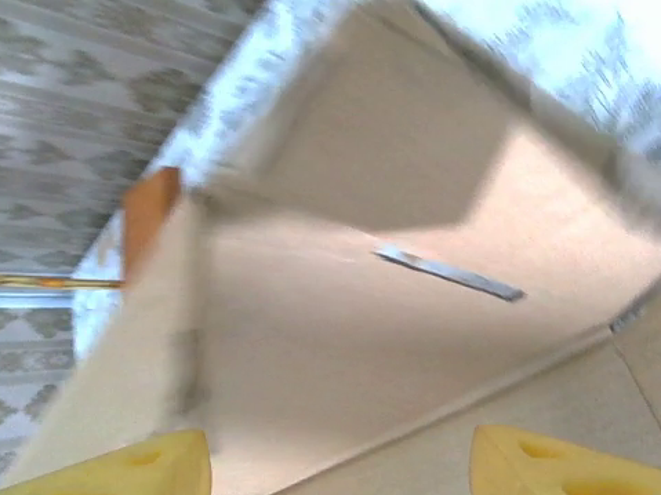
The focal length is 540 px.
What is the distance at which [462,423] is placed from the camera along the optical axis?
23.3cm

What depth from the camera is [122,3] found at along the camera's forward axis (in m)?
0.398

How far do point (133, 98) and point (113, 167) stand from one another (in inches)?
5.00

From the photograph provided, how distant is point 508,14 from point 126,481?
0.784ft

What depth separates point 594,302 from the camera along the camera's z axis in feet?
0.586

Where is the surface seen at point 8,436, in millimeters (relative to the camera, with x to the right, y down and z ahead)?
(-455, 267, 757)

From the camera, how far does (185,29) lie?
0.433 m

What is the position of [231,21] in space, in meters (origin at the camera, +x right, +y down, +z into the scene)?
(-0.080, -0.182, 0.433)

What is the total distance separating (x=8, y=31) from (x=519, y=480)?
1.538ft

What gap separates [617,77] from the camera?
0.199m

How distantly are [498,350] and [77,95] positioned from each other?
440mm

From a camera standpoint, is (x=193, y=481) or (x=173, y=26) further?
(x=173, y=26)

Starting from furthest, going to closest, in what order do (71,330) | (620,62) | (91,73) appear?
(71,330) → (91,73) → (620,62)

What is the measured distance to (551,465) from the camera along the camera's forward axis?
0.240 feet

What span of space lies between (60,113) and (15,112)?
3.7cm

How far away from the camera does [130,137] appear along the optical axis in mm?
557

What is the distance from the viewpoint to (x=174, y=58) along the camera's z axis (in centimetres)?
46.1

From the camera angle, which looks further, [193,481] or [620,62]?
[620,62]

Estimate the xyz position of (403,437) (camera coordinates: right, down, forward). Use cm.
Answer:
(3.5, 9.1, 25.7)

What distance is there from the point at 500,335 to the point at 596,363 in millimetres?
39

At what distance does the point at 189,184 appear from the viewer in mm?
496

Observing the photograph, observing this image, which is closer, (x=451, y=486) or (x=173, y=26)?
(x=451, y=486)

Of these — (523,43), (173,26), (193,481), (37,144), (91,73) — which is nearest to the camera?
(193,481)
